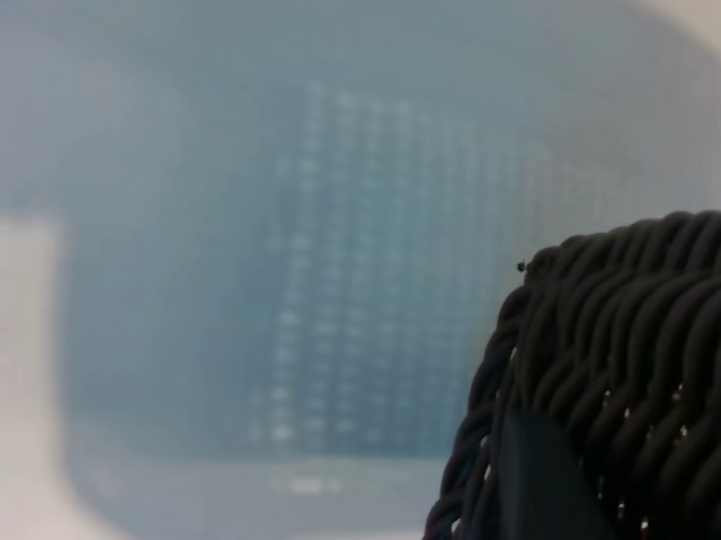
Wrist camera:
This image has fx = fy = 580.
<question>Please estimate how far the spot at (10, 264) lies from the spot at (276, 290). Measure in centimeters. Round it.</question>
<answer>9 cm</answer>
<question>Please estimate how far the spot at (103, 495) lies from the spot at (472, 24). Measure in centimeters. Round it.</question>
<answer>24 cm</answer>
<question>Please estimate how far the spot at (263, 288) lies from the spot at (30, 482). Measure in centimeters. Round it.</question>
<answer>10 cm</answer>
<question>How far away from the viewer does the spot at (219, 336) sit? Measure in centimeters. Round it.</question>
<answer>21 cm</answer>
<question>Report the depth difference of the spot at (263, 288) with respect to the spot at (10, 264). Measure in centimeters. Round it.</question>
<answer>4 cm</answer>
